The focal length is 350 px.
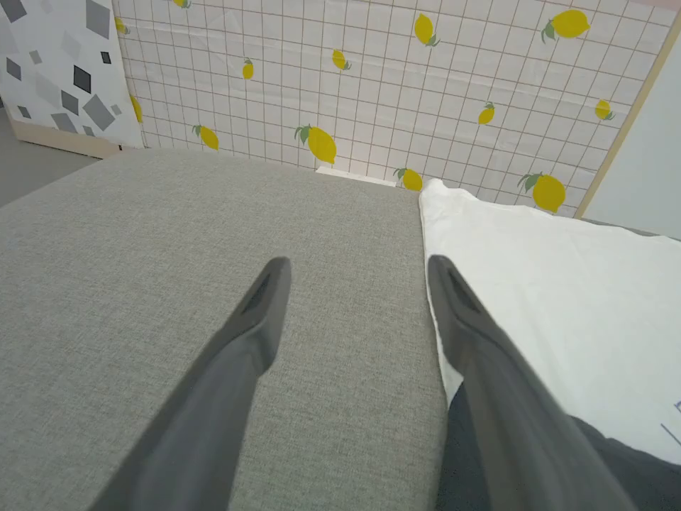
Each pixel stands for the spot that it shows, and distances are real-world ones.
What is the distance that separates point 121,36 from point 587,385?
1.155 metres

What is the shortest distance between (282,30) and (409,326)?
78.8 centimetres

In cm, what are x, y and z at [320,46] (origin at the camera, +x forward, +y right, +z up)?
(76.7, -4.4, 46.9)

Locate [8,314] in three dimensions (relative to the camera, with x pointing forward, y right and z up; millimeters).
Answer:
(218, -210, -38)

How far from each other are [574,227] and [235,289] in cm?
36.2

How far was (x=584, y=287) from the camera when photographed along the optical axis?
0.933 ft

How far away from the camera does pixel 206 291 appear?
9.74 inches

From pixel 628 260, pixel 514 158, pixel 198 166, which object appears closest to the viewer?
pixel 628 260

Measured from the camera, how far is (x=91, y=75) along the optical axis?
0.942 metres

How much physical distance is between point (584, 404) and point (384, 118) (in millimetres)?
750

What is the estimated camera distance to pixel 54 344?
20.5 cm

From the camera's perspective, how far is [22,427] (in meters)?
0.167

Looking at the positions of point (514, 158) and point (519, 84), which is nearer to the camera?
point (519, 84)

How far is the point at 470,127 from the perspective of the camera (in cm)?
78.6

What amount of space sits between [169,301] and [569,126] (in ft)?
2.762

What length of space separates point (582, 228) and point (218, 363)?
0.426 m

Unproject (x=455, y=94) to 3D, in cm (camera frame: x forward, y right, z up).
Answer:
(75.4, 25.3, 35.6)

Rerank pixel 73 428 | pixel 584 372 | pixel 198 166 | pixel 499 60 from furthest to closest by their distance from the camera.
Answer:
1. pixel 499 60
2. pixel 198 166
3. pixel 584 372
4. pixel 73 428

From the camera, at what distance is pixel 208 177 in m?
0.385

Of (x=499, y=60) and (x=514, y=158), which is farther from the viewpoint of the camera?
(x=514, y=158)

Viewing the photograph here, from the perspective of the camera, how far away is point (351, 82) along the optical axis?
79.6cm

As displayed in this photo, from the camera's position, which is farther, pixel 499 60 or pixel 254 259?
pixel 499 60

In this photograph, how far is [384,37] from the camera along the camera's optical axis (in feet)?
2.385
